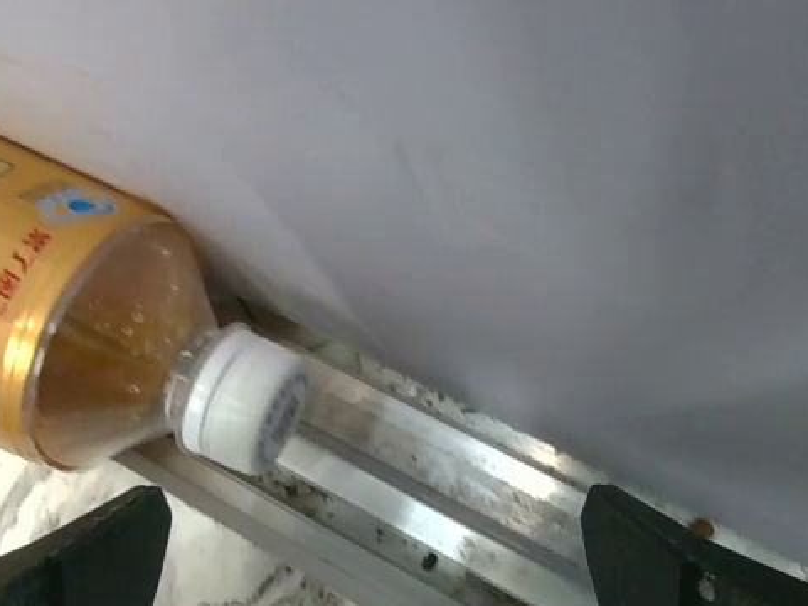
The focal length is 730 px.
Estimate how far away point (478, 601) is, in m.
0.185
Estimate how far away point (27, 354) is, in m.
0.140
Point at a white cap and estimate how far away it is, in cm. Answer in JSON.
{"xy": [253, 379], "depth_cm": 14.7}
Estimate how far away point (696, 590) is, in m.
0.095
